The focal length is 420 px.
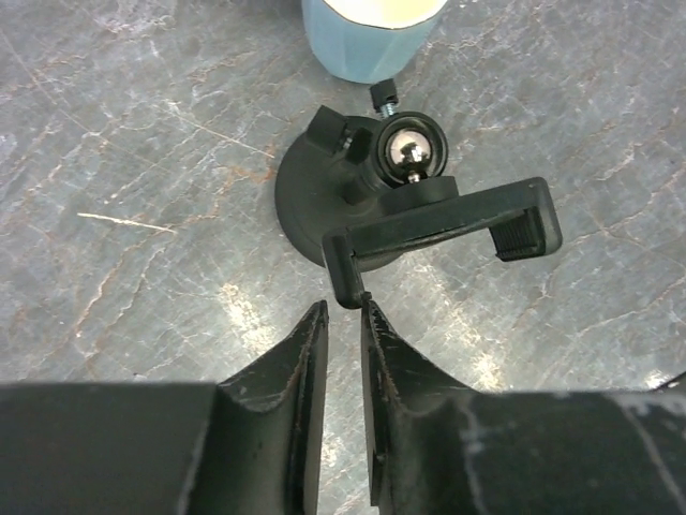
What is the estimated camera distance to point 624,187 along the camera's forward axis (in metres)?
0.331

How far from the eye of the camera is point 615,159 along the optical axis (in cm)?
32.9

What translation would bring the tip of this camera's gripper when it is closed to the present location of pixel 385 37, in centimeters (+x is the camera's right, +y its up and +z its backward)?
(2.0, 12.9, -5.9)

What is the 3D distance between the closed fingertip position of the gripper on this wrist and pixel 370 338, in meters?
0.042

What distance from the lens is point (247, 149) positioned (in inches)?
11.98

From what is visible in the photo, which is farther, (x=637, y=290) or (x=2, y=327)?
(x=637, y=290)

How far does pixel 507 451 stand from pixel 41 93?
14.49 inches

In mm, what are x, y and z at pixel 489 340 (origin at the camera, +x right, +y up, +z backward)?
(110, -64, -328)

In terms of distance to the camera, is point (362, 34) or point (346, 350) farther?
point (346, 350)

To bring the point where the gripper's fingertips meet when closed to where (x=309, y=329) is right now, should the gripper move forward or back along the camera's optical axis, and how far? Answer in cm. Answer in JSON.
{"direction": "back", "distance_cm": 3.6}

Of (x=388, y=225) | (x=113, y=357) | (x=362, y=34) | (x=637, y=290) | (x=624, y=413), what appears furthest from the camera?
(x=637, y=290)

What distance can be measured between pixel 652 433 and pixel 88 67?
1.193 ft

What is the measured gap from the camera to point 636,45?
0.325m

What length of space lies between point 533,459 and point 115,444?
0.104 feet

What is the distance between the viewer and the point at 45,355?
300 mm

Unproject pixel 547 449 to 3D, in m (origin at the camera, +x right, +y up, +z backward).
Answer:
(0.015, -0.014, -0.032)

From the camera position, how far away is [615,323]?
33.6cm

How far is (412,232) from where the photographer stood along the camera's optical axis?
125 mm

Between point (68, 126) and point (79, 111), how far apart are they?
0.044 feet

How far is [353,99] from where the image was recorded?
30.9 centimetres

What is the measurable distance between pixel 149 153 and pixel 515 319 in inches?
11.84

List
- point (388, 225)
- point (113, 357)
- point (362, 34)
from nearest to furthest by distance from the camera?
point (388, 225), point (362, 34), point (113, 357)

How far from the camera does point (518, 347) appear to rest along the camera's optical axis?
330mm

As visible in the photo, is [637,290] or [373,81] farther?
[637,290]

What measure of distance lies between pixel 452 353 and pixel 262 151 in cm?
21.0

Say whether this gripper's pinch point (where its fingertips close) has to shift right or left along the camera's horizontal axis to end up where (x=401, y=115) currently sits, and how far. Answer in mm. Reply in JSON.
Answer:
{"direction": "right", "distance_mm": 19}

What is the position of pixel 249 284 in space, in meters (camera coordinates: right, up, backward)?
(-0.074, -0.019, -0.310)
